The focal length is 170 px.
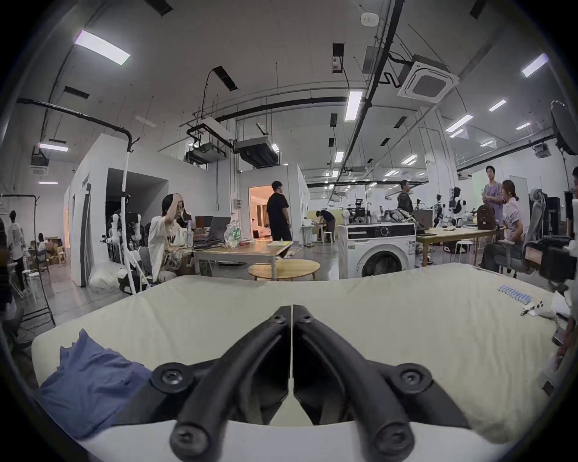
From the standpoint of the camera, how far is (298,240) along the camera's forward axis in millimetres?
6223

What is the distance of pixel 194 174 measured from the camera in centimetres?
495.0

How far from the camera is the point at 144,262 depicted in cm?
135.7

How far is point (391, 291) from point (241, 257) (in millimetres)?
869

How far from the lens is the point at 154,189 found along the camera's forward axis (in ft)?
13.050

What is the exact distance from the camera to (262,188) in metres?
6.561

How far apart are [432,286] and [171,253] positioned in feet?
6.196

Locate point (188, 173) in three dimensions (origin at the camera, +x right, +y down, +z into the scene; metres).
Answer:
(-3.240, -1.882, 4.729)

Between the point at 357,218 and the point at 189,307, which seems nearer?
the point at 189,307

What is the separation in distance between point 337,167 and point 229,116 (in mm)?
5935

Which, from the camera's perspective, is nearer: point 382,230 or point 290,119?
point 382,230

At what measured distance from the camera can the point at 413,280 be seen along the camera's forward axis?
715 mm

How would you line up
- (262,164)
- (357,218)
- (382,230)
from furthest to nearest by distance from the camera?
(262,164)
(357,218)
(382,230)

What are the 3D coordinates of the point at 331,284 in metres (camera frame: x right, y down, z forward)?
(0.226, 0.279, 0.864)

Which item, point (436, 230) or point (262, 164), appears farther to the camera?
point (262, 164)

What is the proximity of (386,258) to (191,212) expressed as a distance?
5287mm

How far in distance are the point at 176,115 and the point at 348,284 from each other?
701.8 cm

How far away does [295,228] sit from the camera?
6227 millimetres

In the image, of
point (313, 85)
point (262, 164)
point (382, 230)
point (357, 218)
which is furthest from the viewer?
point (262, 164)

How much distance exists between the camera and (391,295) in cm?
61.4

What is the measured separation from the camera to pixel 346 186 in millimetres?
7737

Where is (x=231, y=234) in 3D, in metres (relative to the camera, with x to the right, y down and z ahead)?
(-0.387, 0.021, 1.099)

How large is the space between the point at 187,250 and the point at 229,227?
39.1 cm
